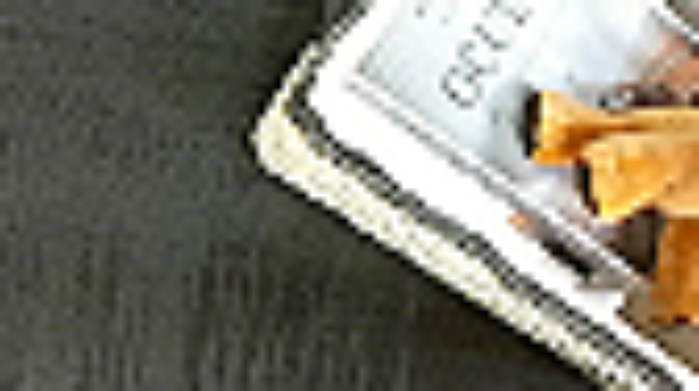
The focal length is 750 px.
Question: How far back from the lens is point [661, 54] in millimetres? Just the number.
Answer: 505

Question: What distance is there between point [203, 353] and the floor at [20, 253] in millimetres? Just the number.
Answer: 136

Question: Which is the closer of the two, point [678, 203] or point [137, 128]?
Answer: point [678, 203]

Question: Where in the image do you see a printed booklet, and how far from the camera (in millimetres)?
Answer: [503, 20], 478 mm

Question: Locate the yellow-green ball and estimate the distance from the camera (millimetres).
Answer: Not in view.

